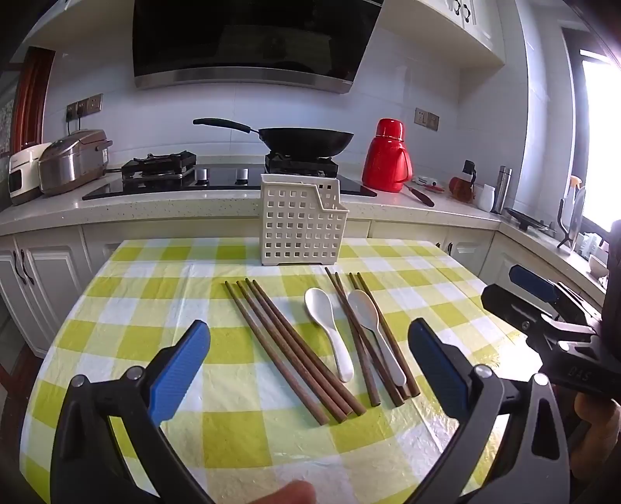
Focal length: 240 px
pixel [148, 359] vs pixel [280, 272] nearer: Pixel [148, 359]
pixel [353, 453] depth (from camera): 15.2 cm
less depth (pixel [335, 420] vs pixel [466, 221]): Pixel [335, 420]
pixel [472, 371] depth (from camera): 6.5 cm
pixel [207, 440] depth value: 14.5 cm
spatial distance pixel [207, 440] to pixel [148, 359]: 11.7 cm
